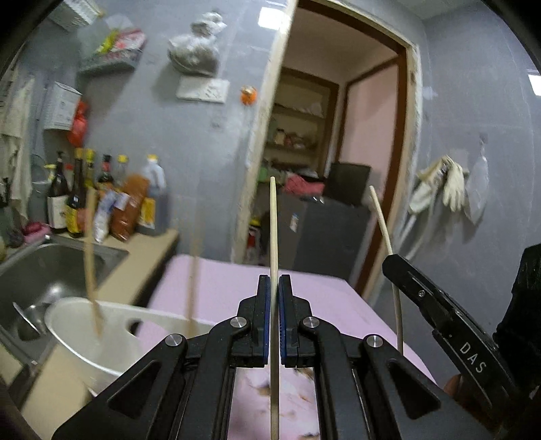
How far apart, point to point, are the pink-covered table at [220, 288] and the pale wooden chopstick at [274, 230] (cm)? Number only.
31.1
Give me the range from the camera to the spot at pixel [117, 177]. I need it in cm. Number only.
56.6
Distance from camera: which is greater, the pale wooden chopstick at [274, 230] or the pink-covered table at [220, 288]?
pink-covered table
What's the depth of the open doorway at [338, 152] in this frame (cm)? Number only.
179.3
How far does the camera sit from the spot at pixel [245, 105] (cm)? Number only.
61.2
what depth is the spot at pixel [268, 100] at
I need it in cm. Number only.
63.0
